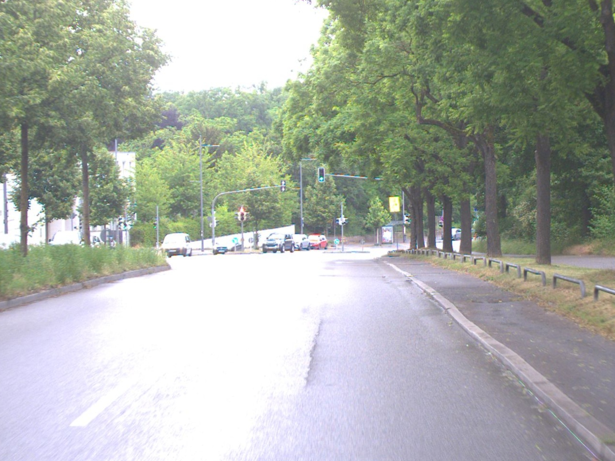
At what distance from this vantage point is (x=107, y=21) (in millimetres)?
41286

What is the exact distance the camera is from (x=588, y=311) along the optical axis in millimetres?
21072

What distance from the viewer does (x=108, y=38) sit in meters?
33.8

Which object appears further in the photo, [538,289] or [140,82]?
[140,82]

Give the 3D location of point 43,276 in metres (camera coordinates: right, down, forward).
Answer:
(-4.54, 0.78, 28.56)

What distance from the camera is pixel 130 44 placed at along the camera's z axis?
3364cm

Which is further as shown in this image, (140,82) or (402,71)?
(402,71)

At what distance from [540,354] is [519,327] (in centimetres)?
437

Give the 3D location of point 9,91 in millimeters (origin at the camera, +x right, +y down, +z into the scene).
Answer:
(-5630, -2611, 31389)

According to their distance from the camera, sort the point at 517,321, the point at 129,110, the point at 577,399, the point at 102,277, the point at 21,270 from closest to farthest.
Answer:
the point at 577,399
the point at 517,321
the point at 21,270
the point at 102,277
the point at 129,110

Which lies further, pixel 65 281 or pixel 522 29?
pixel 65 281

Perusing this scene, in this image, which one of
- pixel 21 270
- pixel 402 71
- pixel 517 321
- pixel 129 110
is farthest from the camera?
pixel 402 71

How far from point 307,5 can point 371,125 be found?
3468 centimetres

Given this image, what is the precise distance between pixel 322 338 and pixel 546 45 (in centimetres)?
791

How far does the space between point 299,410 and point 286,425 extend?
2.31 ft

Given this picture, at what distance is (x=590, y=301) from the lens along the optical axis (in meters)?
21.9

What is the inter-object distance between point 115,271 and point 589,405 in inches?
967

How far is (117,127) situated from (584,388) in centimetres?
2406

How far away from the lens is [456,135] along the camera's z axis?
198 ft

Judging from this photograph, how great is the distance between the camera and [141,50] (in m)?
34.2

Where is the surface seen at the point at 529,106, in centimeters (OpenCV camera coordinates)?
(361, -202, 2693)

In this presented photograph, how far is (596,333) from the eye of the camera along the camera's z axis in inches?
734

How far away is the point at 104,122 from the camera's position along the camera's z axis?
3363 cm
